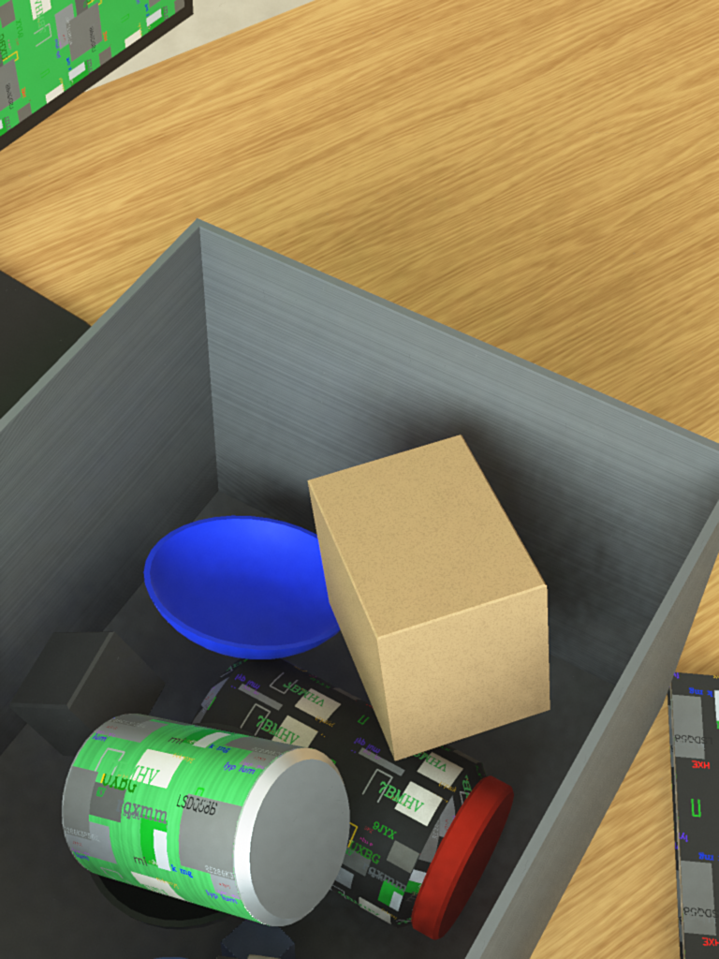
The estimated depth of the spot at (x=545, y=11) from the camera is 1.264 m.
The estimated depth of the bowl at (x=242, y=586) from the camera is 0.813 m.
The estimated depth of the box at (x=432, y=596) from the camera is 0.651 m.
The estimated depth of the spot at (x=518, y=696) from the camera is 0.695 m.
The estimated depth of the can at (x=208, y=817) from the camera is 0.618 m.
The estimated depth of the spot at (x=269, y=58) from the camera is 1.214 m.
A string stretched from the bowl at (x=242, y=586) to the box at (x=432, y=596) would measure 0.187 m.
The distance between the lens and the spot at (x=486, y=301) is 1.051 m.
